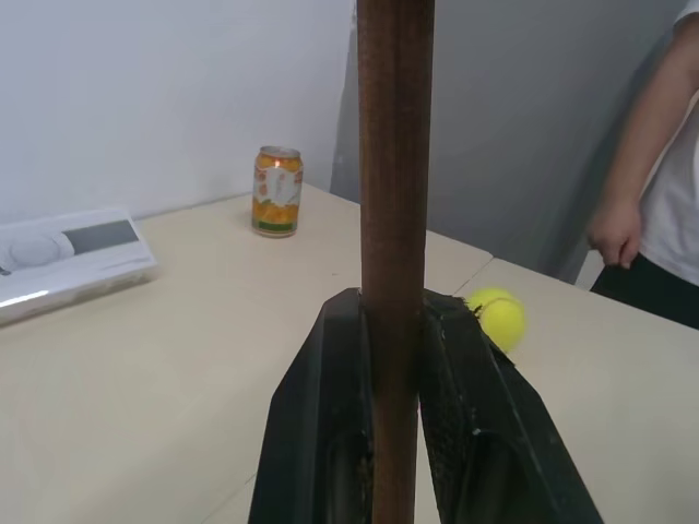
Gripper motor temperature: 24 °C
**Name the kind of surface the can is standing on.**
A pale cream tabletop

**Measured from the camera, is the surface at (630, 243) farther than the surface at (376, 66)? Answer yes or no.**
yes

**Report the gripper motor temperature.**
The gripper motor temperature is 24 °C.

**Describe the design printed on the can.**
The can has a white panel in the middle with orange fruit-like shapes and a green band near the bottom.

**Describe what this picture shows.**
A black gripper holds a brown wooden rod upright in front of a pale tabletop with a drink can, a yellow-green ball and a white box on it, while a person stands at the right.

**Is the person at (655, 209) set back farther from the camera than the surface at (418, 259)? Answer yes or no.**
yes

